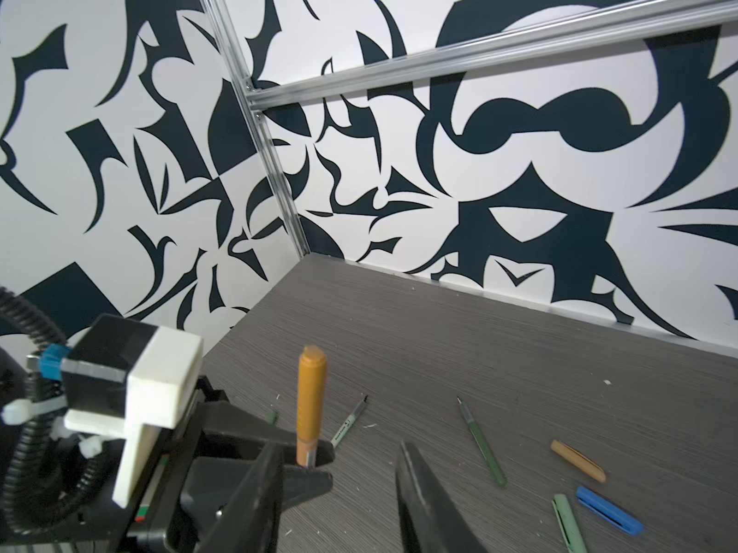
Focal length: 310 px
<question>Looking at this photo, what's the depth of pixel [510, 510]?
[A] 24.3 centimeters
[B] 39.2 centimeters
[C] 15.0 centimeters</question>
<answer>B</answer>
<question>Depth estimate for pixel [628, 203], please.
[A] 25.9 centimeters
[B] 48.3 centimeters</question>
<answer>B</answer>
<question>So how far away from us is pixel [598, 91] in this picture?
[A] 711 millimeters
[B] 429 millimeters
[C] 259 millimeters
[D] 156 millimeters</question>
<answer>B</answer>
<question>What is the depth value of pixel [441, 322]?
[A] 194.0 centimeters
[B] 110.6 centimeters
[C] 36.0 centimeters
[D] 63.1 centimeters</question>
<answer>D</answer>
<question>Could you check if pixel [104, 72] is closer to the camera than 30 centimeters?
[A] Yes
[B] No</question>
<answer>B</answer>
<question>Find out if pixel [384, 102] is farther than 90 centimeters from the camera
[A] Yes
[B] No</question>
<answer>B</answer>
